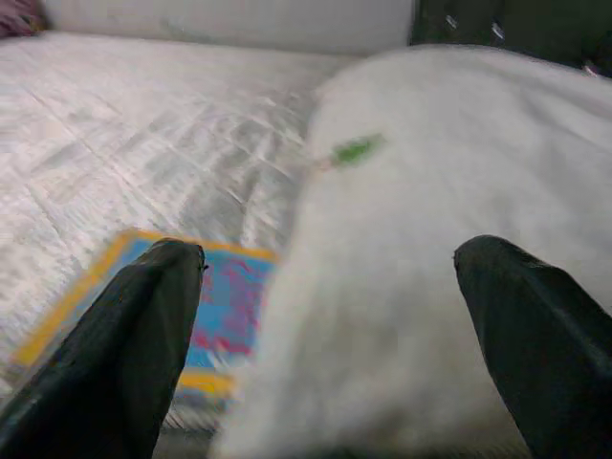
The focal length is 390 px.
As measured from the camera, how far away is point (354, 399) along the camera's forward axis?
7.65 inches

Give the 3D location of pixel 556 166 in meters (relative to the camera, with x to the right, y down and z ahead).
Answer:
(0.138, -0.033, 0.216)

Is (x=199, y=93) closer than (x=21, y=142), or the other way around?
(x=21, y=142)

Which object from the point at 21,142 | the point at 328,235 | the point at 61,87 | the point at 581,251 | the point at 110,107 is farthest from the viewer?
the point at 61,87

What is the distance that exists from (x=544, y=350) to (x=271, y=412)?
0.519ft

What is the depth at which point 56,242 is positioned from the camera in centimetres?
38.2

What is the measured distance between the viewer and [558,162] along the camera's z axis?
0.218 metres

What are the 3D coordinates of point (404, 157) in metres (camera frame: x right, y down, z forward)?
(0.065, -0.046, 0.259)

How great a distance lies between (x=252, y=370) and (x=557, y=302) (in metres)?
0.171

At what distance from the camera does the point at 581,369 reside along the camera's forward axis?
61 millimetres

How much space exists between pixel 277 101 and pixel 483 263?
0.780 m

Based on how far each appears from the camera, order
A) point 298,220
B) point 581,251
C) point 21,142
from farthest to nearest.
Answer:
point 21,142 → point 298,220 → point 581,251

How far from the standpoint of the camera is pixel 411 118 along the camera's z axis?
0.295 m

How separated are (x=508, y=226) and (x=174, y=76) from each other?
92.7cm

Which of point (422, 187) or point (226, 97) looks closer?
point (422, 187)

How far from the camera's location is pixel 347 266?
21.2cm

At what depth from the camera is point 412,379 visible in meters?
0.192

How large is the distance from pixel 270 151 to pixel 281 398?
46.0cm

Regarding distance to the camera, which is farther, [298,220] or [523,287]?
[298,220]

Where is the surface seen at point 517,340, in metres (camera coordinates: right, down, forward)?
(0.042, 0.023, 0.077)

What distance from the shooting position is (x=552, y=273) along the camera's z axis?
7.5 centimetres

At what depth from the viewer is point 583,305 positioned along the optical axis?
6.6 cm

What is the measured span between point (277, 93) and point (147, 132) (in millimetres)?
341
